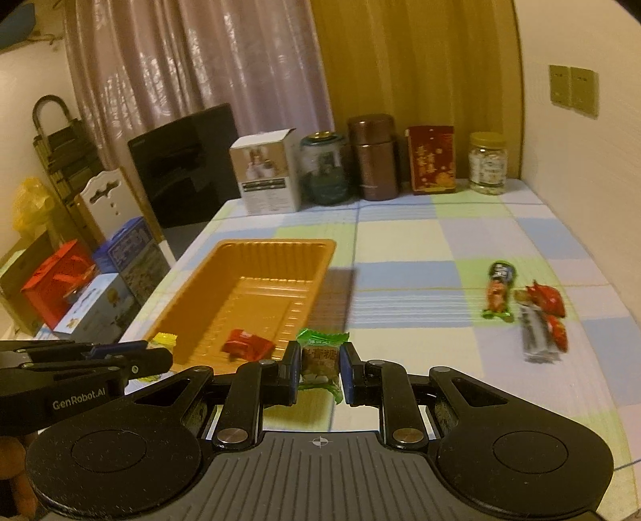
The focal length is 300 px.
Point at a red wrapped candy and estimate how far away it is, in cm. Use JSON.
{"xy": [246, 345], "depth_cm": 36.3}
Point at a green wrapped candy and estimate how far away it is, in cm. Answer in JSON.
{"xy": [321, 357], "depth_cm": 12.9}
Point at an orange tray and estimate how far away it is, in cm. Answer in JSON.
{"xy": [257, 249], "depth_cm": 48.9}
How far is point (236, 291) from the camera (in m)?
0.49
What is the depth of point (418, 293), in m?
0.42
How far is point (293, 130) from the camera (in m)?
0.66
